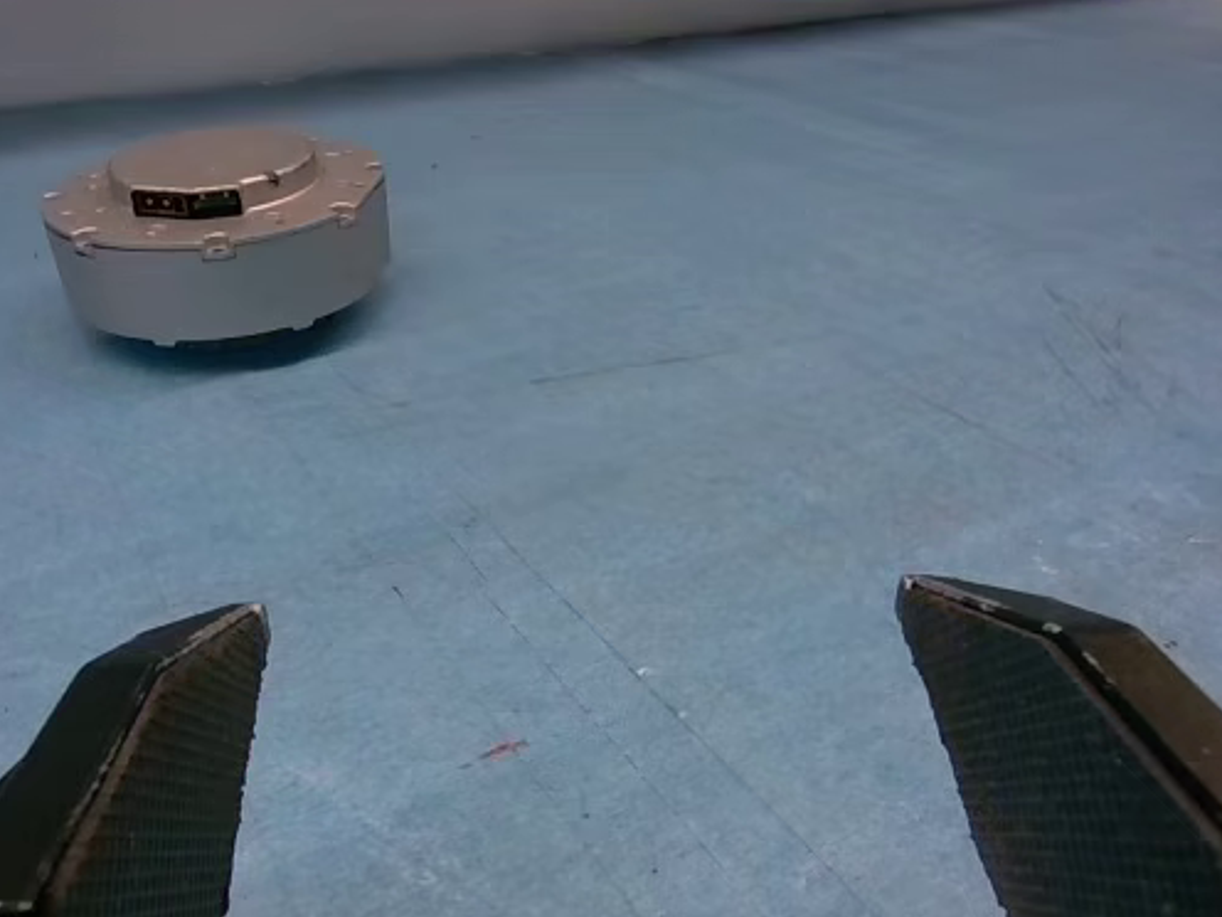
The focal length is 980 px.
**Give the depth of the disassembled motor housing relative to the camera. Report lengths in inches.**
9.6 inches from the camera.

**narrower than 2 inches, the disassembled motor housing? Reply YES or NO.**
NO

